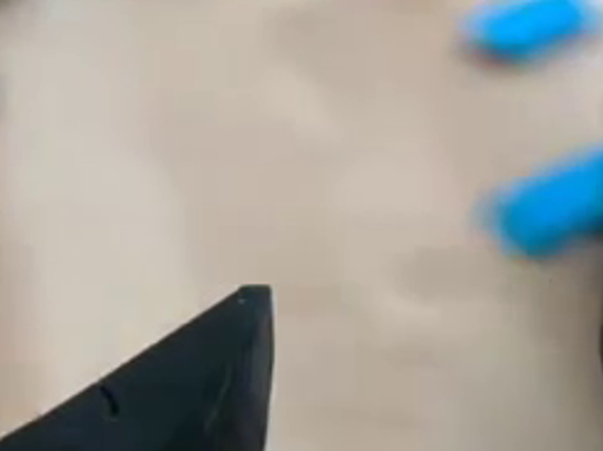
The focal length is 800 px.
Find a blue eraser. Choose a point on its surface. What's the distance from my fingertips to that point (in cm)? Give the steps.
Where the fingertips would meet: pixel (438, 318), depth: about 10.9 cm
Blue eraser: pixel (582, 197), depth: about 26.8 cm
Forward = object depth - fingertip depth = 26.8 - 10.9 = 15.9 cm
Right of the fingertips: about 6.4 cm
Down from the fingertips: about -1.4 cm
Distance = sqrt(forward^2 + right^2 + down^2) = sqrt(15.9^2 + 6.4^2 + (-1.4)^2) = 17.2 cm
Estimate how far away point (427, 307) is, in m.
0.24
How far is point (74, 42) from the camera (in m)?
0.29
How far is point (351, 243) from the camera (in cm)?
25.5
